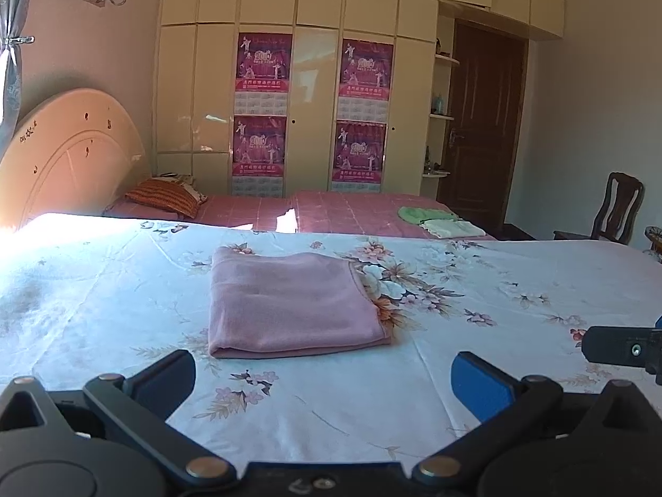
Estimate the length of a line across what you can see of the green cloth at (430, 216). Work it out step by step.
Actual size: about 30.5 cm
Endpoints: (398, 214), (454, 219)
Size in pixels = sqrt((454 - 398)^2 + (219 - 214)^2) = 56 px
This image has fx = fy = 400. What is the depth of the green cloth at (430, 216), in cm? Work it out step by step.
Distance from the camera = focal length * actual size / size in pixels = 400 * 30.5 / 56 = 217.9 cm
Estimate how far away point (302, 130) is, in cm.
279.3
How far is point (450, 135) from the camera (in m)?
3.373
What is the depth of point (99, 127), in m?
1.596
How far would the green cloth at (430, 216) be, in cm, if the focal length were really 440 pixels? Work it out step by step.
Distance from the camera = focal length * actual size / size in pixels = 440 * 30.5 / 56 = 239.6 cm
